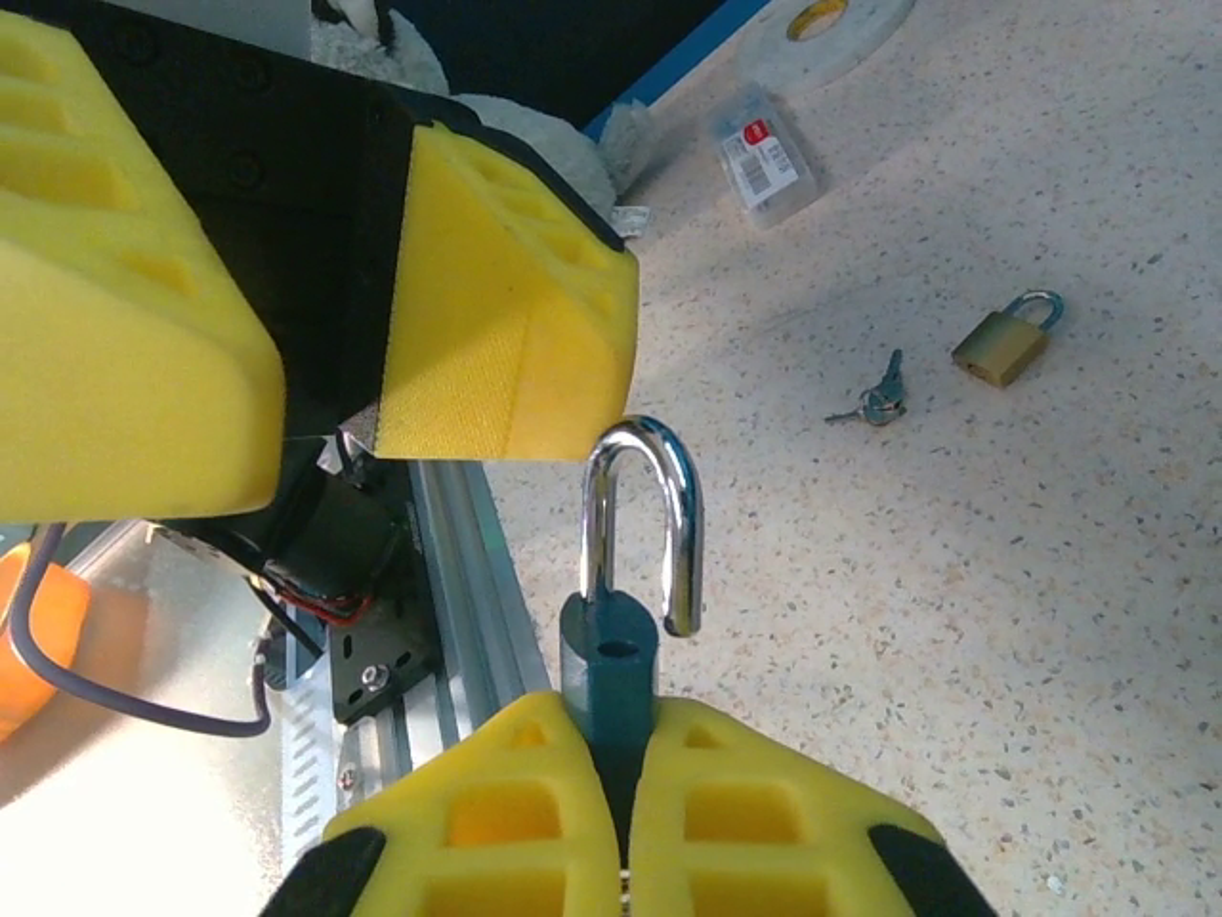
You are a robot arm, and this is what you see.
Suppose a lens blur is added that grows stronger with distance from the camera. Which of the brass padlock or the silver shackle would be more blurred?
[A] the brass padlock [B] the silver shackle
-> [A] the brass padlock
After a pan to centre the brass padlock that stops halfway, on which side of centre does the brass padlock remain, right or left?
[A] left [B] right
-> [B] right
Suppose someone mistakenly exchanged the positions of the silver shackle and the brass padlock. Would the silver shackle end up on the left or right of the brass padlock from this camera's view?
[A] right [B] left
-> [A] right
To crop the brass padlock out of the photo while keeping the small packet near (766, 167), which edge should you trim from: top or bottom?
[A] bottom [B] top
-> [A] bottom
